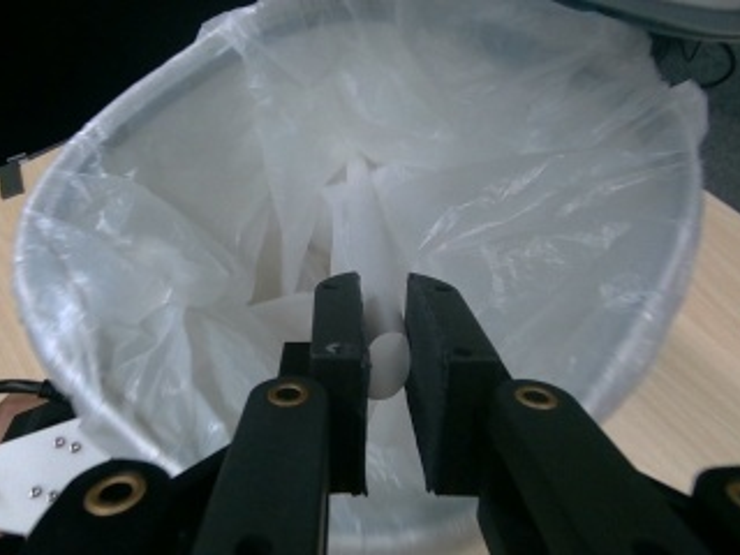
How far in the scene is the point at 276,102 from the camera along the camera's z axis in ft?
0.691

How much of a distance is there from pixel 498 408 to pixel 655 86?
0.155 metres

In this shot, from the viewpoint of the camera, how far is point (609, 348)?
0.132 m

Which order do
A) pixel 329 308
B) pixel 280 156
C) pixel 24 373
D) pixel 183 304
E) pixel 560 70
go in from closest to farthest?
1. pixel 329 308
2. pixel 183 304
3. pixel 560 70
4. pixel 280 156
5. pixel 24 373

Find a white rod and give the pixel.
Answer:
[359,248]

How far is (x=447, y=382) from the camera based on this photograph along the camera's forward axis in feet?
0.249

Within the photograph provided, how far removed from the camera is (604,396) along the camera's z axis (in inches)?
4.65

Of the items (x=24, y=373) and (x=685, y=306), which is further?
(x=685, y=306)

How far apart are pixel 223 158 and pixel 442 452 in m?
0.174

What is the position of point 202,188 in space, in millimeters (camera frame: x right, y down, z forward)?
(-72, -38, 211)

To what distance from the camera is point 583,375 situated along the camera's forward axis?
5.12 inches

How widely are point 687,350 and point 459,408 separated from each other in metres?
0.386

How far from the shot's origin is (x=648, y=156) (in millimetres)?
169

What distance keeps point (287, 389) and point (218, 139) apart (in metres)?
0.166

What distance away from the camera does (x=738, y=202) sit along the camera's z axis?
1309mm

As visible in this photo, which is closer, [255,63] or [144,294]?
[144,294]

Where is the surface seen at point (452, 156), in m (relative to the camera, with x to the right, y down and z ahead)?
(0.033, -0.050, 0.210)

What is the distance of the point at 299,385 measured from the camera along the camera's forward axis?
0.071 metres
